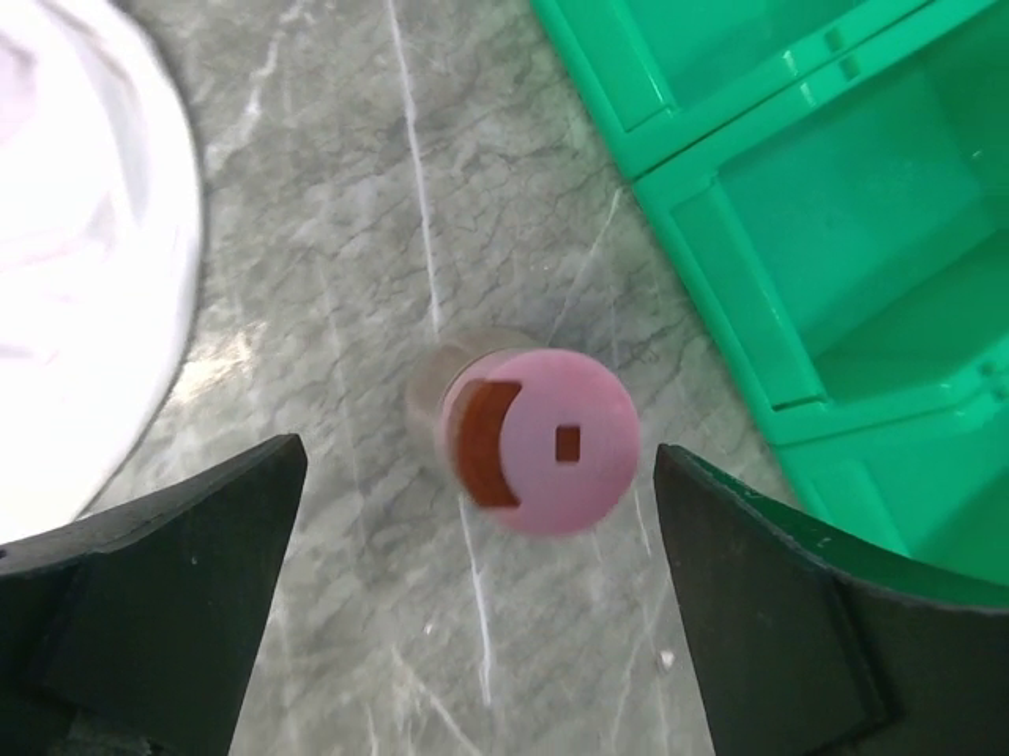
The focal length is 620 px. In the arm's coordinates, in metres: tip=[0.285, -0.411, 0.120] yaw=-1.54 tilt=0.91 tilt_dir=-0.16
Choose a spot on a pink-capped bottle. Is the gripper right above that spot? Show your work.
Pink-capped bottle: pixel (530, 424)
Going straight down, the gripper lands at: (478, 455)
Gap right in the picture ~ 0.011 m
Gap up in the picture ~ 0.008 m
Picture right, in the arm's axes = (cos(yaw), sin(yaw)) = (cos(-1.54), sin(-1.54)) = (0.031, -1.000)
Picture up, in the arm's axes = (-sin(yaw), cos(yaw)) = (1.000, 0.031)
Move = gap right * picture right + gap up * picture up = 0.011 * (0.031, -1.000) + 0.008 * (1.000, 0.031) = (0.008, -0.011) m
Goal = tip + move = (0.285, -0.411) + (0.008, -0.011) = (0.293, -0.422) m
Length of the move = sqrt(0.008**2 + (-0.011)**2) = 0.014 m
Lined up (within 0.02 m)? 0.014 < 0.02, so yes
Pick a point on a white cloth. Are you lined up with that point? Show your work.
White cloth: pixel (100, 180)
Going straight down, the gripper lands at: (478, 455)
Gap right in the picture ~ -0.116 m
Gap up in the picture ~ 0.087 m
Picture right, in the arm's axes = (cos(yaw), sin(yaw)) = (cos(-1.54), sin(-1.54)) = (0.031, -1.000)
Picture up, in the arm's axes = (-sin(yaw), cos(yaw)) = (1.000, 0.031)
Move = gap right * picture right + gap up * picture up = -0.116 * (0.031, -1.000) + 0.087 * (1.000, 0.031) = (0.083, 0.119) m
Goal = tip + move = (0.285, -0.411) + (0.083, 0.119) = (0.368, -0.292) m
Length of the move = sqrt(0.083**2 + 0.119**2) = 0.145 m
Lined up (within 0.02 m)? 0.145 >= 0.02, so no
